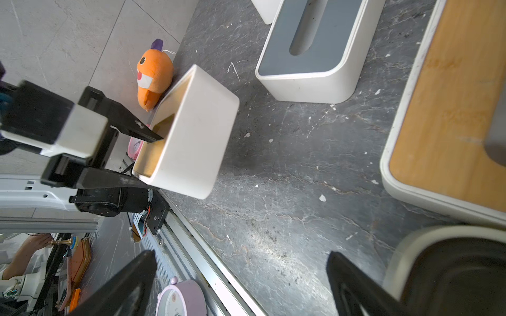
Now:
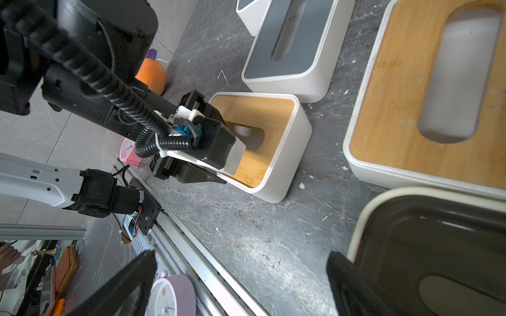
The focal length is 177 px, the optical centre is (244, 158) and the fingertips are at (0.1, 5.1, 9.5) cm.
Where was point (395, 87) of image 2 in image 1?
[453, 94]
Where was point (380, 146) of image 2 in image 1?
[430, 168]
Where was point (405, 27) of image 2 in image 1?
[468, 15]
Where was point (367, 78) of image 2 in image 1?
[414, 81]
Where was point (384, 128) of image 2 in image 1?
[436, 146]
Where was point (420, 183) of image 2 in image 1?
[486, 220]
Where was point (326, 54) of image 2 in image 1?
[357, 48]
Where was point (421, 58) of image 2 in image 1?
[491, 57]
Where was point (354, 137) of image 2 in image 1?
[395, 154]
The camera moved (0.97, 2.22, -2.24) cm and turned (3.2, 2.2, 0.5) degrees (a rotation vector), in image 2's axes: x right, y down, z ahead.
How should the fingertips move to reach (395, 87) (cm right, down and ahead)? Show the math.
Match in image 1: (453, 94)
Lens distortion: small
Corrected for the turn = (453, 94) rotated by (-3.2, -2.2, -0.5) degrees = (433, 106)
Shift in x = 433 - 395 = 38 px
Pixels from centre = 433 - 244 = 189 px
Depth = (focal length · move right - pixels from centre · move ahead) / shift = (177 · 0.97 - 189 · (-2.24)) / 38 = (171.69 - (-423.36)) / 38 = 595.05 / 38 = 15.7 cm
Right of the camera ≈ 13.5 cm
Down from the camera ≈ -5.9 cm
From the fingertips = (right, down, depth) - fingertips = (13.5, -5.9, 15.7) - (0.1, 5.1, 9.5) = (13.4, -11.0, 6.2) cm
Between the fingers? no
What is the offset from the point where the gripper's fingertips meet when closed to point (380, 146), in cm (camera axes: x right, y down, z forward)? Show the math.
Match in image 1: (430, 168)
Lens distortion: small
Corrected for the turn = (430, 168) rotated by (-3.2, -2.2, -0.5) degrees = (417, 176)
Shift in x = 417 - 380 = 37 px
Pixels from centre = 417 - 244 = 173 px
Depth = (focal length · move right - pixels from centre · move ahead) / shift = (177 · 0.97 - 173 · (-2.24)) / 37 = (171.69 - (-387.52)) / 37 = 559.21 / 37 = 15.1 cm
Right of the camera ≈ 11.7 cm
Down from the camera ≈ -0.9 cm
From the fingertips = (right, down, depth) - fingertips = (11.7, -0.9, 15.1) - (0.1, 5.1, 9.5) = (11.6, -6.0, 5.6) cm
Between the fingers? no
